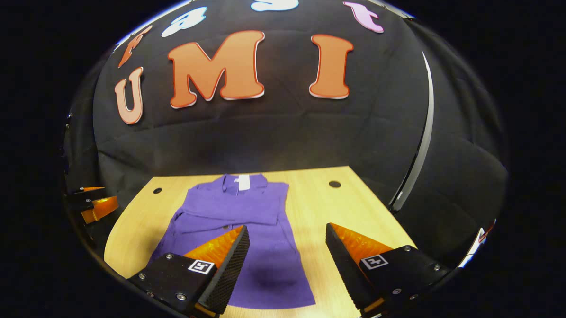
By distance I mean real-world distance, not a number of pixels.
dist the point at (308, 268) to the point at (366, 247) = 11.0 in
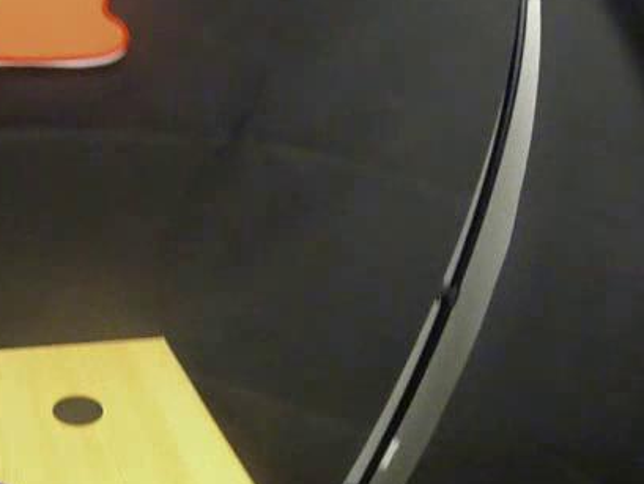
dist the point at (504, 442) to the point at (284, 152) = 20.6 in
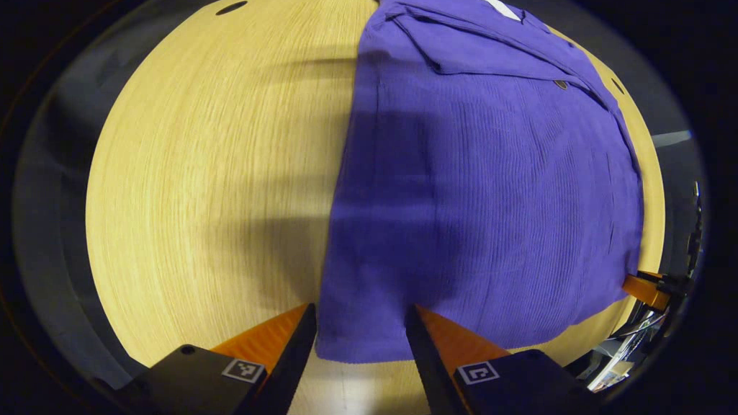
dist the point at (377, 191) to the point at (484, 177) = 3.0 in
